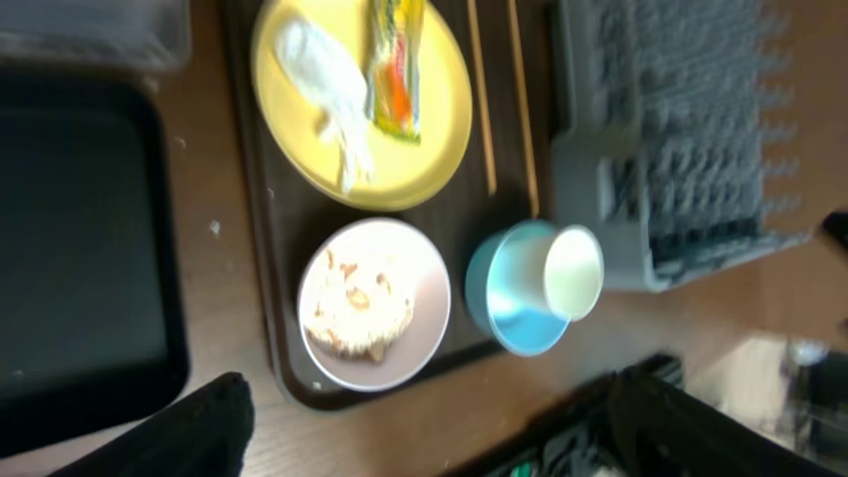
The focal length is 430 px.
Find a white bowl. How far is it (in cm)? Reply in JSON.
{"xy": [375, 237], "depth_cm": 32.2}
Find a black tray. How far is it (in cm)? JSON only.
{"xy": [93, 339], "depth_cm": 25.2}
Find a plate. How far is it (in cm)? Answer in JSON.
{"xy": [414, 166], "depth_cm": 37.3}
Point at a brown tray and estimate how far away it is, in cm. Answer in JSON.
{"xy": [493, 194], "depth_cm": 42.6}
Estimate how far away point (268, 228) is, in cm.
30.9
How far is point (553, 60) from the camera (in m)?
0.467
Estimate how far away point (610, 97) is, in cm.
41.7
